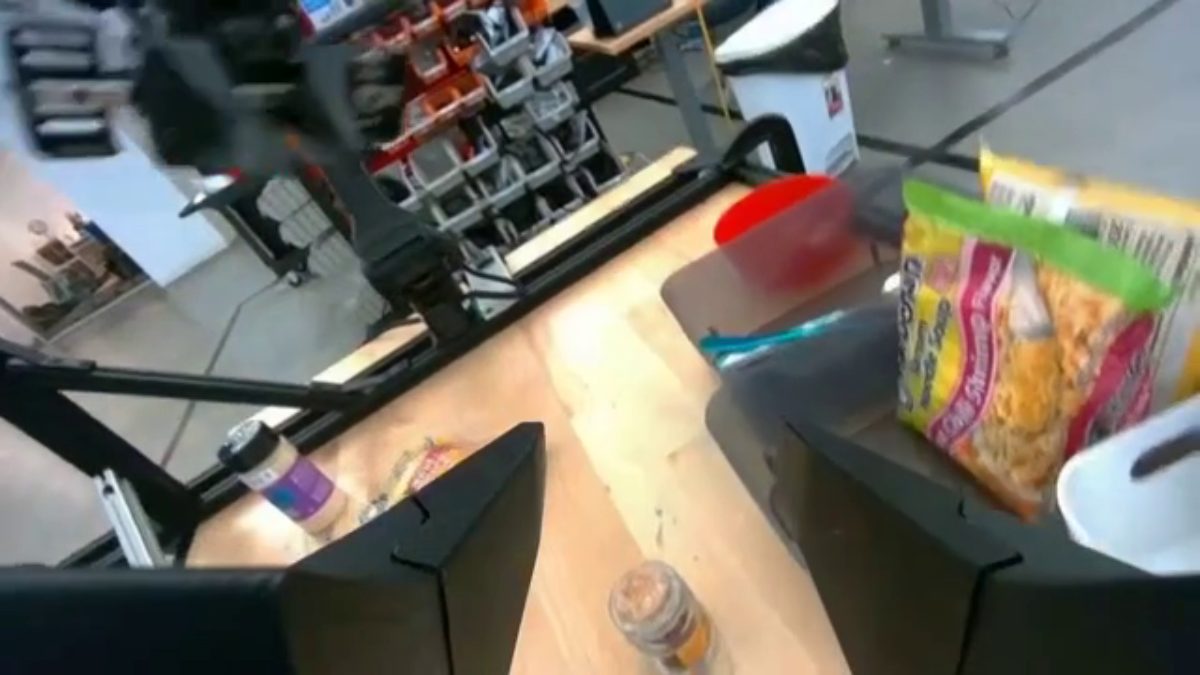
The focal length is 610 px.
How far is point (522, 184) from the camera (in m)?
2.21
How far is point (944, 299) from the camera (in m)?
0.28
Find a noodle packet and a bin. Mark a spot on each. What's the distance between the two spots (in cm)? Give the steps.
Noodle packet: at (1032, 306), depth ≈ 24.3 cm
Bin: at (780, 59), depth ≈ 192.4 cm
Offset in the image plane ≈ 97.0 cm
Depth offset = 192.4 - 24.3 = 168.1 cm
Total distance = √(offset in the image plane² + depth offset²) = √(97.0² + 168.1²) = 194.1 cm
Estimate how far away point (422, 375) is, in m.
0.68
